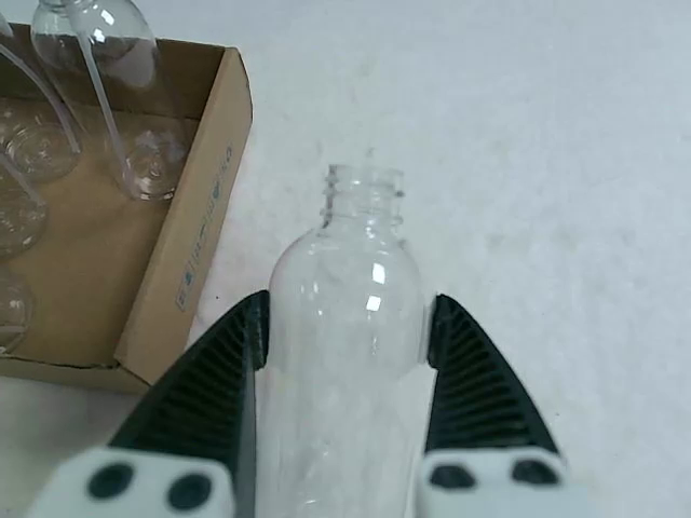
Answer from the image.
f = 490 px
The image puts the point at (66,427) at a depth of 20.7 cm.
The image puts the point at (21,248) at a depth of 24.7 cm.
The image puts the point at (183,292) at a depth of 21.3 cm.
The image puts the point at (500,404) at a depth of 9.7 cm.
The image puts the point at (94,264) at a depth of 24.5 cm.
